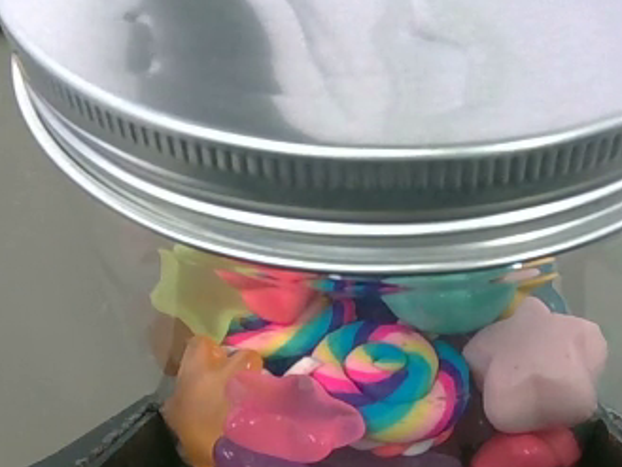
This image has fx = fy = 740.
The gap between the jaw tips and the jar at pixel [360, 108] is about 9.0 cm.
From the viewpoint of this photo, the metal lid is 7.1 cm away.
